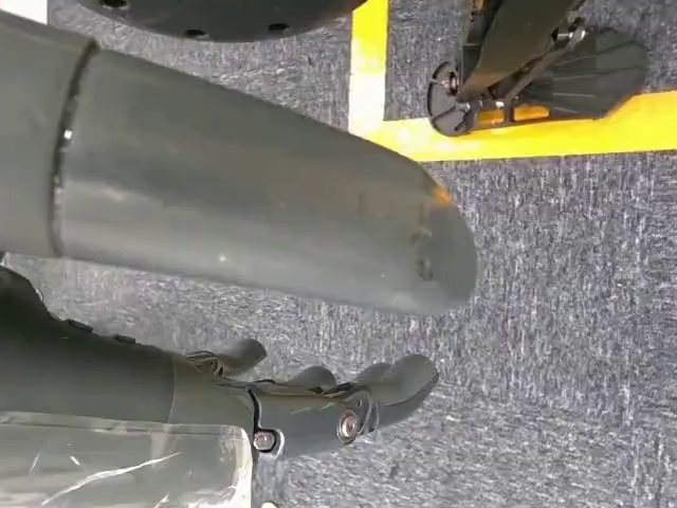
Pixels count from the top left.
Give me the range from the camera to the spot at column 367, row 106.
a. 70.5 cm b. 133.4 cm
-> a
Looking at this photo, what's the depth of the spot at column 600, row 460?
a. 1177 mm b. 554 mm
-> b
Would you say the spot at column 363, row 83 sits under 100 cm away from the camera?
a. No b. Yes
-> b
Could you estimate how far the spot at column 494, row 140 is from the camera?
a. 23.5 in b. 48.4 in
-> a
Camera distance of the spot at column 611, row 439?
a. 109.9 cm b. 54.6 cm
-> b
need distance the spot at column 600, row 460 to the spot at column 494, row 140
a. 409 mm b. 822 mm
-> a
